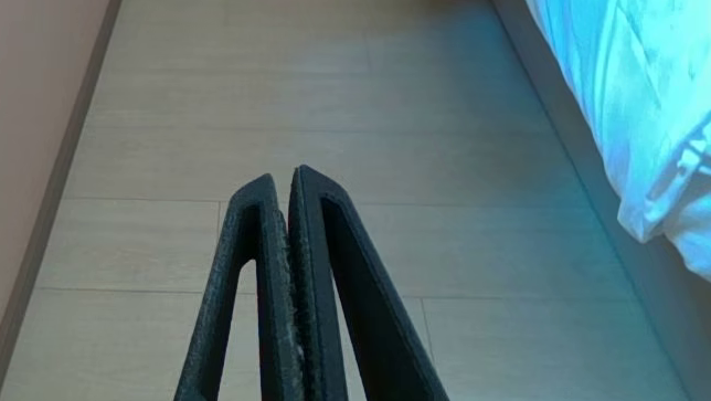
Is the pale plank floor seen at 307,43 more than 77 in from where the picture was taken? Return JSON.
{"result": false}

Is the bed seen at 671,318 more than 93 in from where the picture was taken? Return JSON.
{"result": false}

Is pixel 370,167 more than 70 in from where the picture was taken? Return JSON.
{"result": false}

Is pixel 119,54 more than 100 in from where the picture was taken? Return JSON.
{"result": false}

